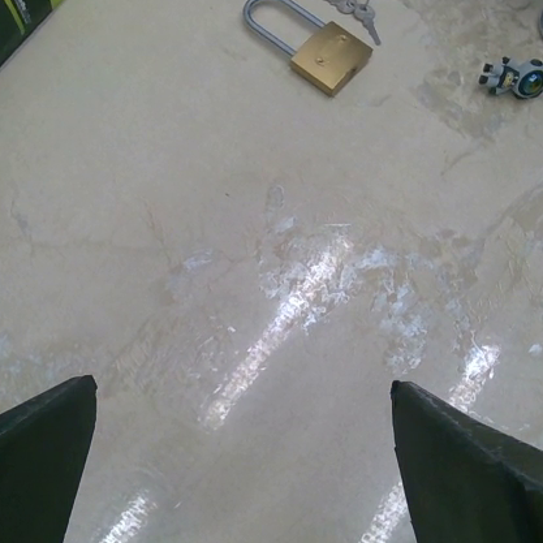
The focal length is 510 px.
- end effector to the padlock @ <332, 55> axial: 35.2 centimeters
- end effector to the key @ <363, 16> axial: 41.0 centimeters
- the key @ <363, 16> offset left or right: right 9.4 centimeters
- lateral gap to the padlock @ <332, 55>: right 6.2 centimeters
